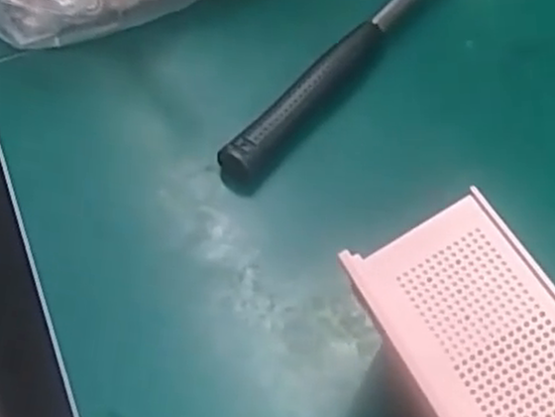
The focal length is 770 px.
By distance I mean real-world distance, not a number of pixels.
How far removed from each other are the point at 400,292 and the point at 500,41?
0.27m

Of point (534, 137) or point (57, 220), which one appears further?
point (57, 220)

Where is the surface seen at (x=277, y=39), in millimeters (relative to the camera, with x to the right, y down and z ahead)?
(0, -111, 501)

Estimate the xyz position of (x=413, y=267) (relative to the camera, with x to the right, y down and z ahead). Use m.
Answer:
(0.048, 0.021, 0.271)

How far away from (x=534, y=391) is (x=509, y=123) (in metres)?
0.26

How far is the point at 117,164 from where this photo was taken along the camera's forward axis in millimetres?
500

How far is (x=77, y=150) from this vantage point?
49.5cm

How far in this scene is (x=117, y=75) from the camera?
48.5 cm

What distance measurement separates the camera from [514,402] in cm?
24.5

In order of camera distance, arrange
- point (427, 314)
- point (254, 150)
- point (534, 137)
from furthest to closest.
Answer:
point (534, 137)
point (254, 150)
point (427, 314)

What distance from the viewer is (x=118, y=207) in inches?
19.89

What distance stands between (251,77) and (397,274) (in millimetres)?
249

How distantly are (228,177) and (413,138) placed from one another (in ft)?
0.44

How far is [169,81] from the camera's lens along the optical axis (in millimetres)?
487

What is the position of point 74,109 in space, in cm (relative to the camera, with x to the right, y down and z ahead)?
(-12.9, -6.3, 48.8)

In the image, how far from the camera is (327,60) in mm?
450

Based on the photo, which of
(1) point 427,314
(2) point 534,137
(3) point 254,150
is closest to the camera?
(1) point 427,314

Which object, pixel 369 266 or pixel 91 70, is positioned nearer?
pixel 369 266

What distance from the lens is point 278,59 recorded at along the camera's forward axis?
0.49 m

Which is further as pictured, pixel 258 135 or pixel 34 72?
pixel 34 72

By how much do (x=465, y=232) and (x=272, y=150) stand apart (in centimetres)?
16.9

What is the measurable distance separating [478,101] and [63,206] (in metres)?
0.27

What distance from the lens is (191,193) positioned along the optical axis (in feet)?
1.65
